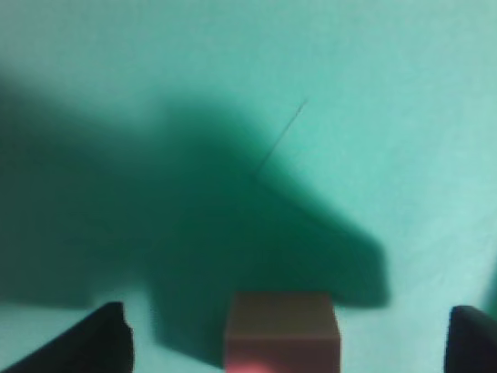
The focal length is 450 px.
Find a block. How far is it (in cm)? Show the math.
Location: (283, 338)
Edges: (225, 364), (339, 364)
Apparent span = 339 - 225 = 114 px
Real span ~ 2.7 cm
Distance from the camera = focal length * real span / apparent span = 450 * 2.7 / 114 = 10.7 cm
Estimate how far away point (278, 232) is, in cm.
14.1
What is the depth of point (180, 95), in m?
0.132
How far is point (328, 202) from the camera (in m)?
0.139
